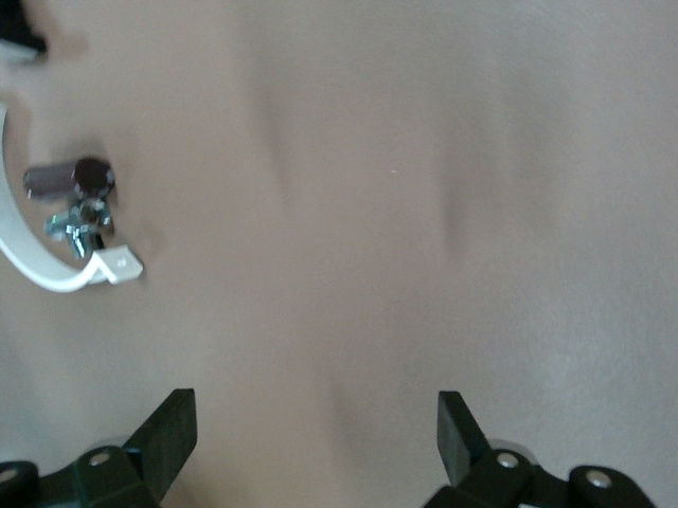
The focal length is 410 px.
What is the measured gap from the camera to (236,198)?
0.26 metres

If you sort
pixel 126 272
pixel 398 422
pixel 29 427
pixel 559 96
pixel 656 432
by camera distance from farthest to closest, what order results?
1. pixel 29 427
2. pixel 126 272
3. pixel 398 422
4. pixel 656 432
5. pixel 559 96

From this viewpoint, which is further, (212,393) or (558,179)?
(212,393)

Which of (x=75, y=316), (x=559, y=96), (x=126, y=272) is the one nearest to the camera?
(x=559, y=96)

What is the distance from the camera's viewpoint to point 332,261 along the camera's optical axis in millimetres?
243

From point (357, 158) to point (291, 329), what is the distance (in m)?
0.12

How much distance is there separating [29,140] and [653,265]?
0.42 m

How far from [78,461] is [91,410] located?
363 millimetres

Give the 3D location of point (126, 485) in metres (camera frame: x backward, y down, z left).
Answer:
(-0.088, 0.049, 0.047)

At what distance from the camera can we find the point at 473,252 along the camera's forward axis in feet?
0.68

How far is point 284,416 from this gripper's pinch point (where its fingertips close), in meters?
0.14

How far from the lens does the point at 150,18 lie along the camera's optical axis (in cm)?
24.6

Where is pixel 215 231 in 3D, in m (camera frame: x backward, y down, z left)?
(-0.272, -0.018, 0.084)

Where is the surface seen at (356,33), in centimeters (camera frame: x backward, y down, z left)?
(-20.0, -11.1, -0.7)

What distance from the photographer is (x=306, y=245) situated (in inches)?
9.71

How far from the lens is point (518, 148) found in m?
0.19

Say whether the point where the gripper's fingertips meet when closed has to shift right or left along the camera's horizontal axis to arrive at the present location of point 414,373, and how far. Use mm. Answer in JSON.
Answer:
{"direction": "right", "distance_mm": 53}

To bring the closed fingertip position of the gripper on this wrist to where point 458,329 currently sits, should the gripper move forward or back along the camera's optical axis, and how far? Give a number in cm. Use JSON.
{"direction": "forward", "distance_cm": 5.8}

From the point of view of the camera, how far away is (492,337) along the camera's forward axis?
0.22 m

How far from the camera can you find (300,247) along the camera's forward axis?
0.817 ft

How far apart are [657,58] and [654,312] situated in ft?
0.35

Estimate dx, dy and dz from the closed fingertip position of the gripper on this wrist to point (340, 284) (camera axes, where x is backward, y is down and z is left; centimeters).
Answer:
(-8.0, -4.7, -0.9)

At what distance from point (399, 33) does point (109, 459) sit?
0.20m

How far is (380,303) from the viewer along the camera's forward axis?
0.24m

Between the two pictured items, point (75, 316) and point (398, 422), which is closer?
point (398, 422)

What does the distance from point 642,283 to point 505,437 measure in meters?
0.11

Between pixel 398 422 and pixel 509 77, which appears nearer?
pixel 509 77
